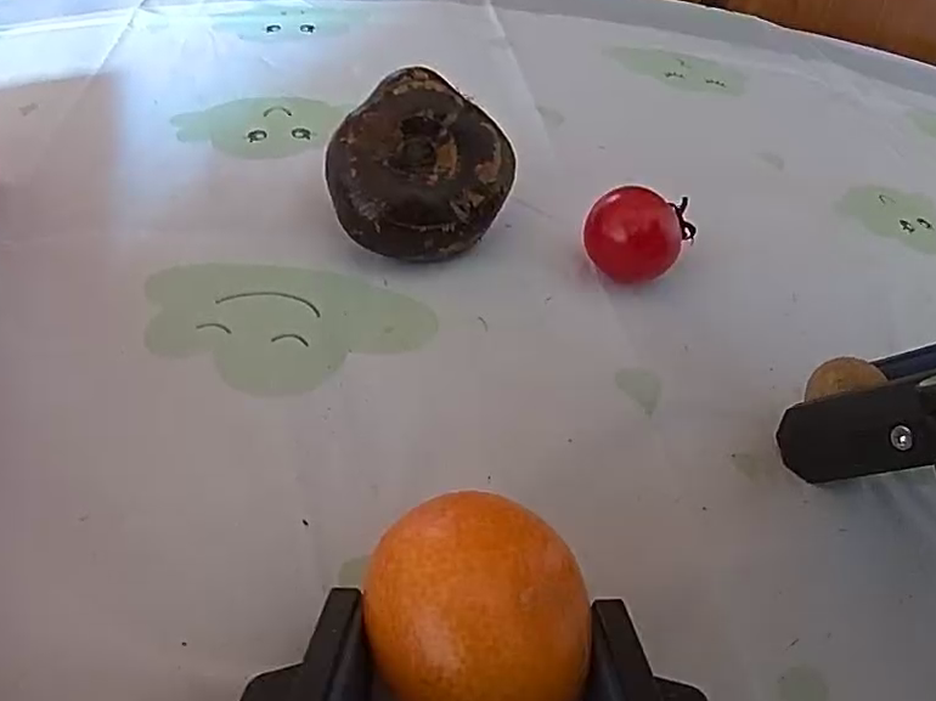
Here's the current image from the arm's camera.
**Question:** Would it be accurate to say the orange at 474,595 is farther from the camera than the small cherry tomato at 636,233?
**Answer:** No.

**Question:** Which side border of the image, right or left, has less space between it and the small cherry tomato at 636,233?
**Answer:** Right.

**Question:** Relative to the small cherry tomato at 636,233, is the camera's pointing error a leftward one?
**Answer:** Yes.

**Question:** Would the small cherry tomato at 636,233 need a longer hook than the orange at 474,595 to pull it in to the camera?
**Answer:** Yes.

